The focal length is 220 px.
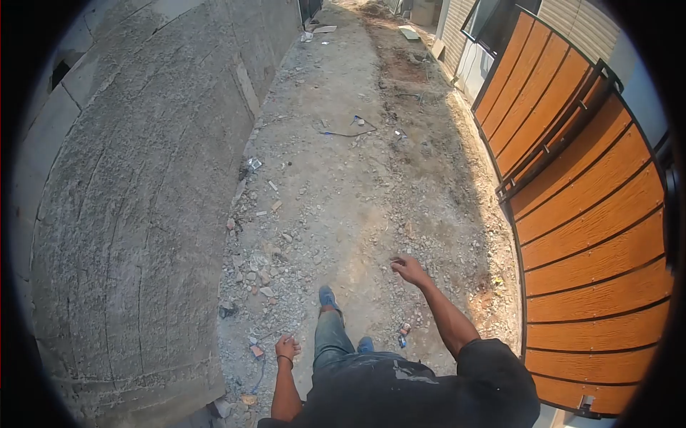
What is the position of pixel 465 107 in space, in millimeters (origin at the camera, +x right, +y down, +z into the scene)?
(1490, -1406, 2175)

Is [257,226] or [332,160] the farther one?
[332,160]

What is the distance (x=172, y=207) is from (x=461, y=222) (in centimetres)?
209.6

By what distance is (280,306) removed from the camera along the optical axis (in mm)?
1369

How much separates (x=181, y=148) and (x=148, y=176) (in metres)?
0.299

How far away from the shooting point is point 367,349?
1222mm

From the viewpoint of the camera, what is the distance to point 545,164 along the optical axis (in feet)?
3.423

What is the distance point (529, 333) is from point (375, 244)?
1.540 m

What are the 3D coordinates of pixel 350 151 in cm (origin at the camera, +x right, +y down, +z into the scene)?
(4.2, -60.9, 189.5)

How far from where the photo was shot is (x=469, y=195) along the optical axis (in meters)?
1.818

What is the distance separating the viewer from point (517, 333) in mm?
1244

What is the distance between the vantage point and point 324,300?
1.304 metres

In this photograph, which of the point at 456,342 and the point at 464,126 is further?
the point at 464,126

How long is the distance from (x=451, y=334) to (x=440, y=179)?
5.701ft

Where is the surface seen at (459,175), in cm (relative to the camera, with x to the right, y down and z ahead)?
(111.0, -44.1, 192.0)

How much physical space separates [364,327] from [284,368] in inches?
36.53

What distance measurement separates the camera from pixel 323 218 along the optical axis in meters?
1.635

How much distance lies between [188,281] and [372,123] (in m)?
2.137

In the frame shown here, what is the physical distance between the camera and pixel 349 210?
166.7 cm

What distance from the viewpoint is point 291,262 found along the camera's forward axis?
149.6 cm

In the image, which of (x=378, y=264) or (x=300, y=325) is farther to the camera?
(x=378, y=264)

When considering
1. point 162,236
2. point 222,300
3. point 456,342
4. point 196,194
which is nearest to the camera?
point 456,342

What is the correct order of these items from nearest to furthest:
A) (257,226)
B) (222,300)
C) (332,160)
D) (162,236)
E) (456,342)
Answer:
(456,342) < (162,236) < (222,300) < (257,226) < (332,160)
